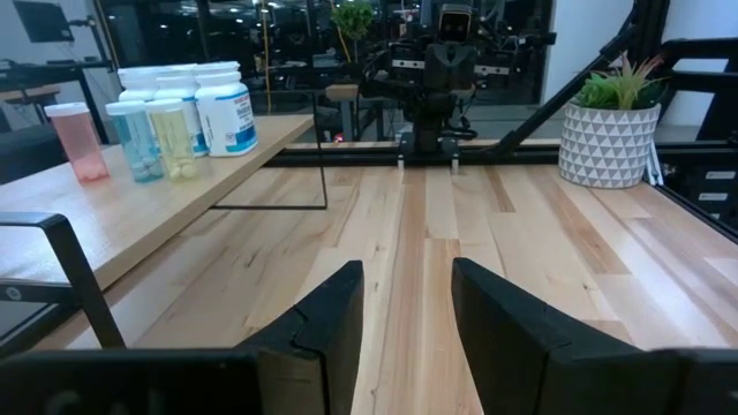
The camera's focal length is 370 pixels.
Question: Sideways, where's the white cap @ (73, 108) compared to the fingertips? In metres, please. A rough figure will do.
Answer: left: 0.25 m

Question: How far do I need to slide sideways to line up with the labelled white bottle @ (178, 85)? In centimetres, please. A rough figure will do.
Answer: left: 19 cm

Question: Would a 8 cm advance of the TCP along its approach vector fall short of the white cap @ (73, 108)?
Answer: yes

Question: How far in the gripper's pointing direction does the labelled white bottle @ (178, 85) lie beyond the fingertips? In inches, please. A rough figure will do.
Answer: 10 in

